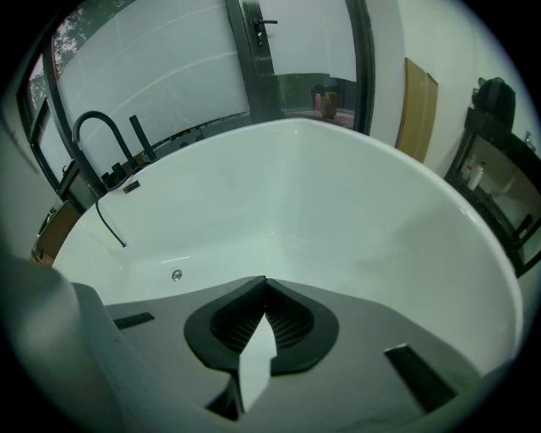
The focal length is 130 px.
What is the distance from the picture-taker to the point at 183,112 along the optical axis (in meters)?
0.584

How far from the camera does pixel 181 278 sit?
1.729ft

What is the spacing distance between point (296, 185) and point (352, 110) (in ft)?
3.167

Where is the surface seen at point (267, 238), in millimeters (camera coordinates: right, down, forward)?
(-11, 101, 597)

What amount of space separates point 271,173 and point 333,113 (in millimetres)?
824

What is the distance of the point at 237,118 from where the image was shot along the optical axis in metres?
0.699

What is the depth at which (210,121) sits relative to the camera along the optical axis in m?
0.671

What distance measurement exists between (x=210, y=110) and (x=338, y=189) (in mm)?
883

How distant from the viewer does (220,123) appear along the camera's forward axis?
2.281 feet

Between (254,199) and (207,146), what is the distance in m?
0.250

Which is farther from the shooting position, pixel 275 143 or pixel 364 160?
pixel 275 143

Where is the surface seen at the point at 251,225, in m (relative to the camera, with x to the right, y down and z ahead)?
(-0.081, 0.038, 0.561)

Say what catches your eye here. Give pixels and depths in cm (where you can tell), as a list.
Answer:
- empty basin (338, 212): 25.5 cm
- black curved faucet (121, 141)

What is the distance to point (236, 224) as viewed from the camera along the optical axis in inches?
21.36

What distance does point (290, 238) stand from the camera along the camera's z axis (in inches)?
19.97

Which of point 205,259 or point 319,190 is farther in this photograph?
point 205,259

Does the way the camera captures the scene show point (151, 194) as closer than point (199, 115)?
Yes

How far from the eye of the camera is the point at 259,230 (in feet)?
1.915
